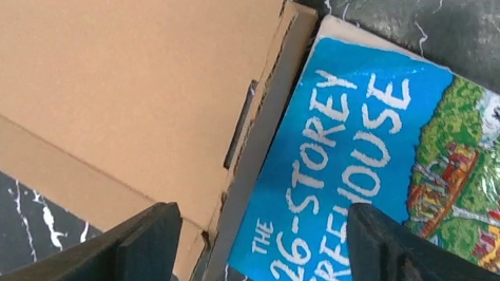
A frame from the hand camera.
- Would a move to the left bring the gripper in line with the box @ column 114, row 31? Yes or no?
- Yes.
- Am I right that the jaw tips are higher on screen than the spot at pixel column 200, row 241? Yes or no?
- Yes.
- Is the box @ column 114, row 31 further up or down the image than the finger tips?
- Up.
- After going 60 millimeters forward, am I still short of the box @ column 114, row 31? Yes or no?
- Yes.
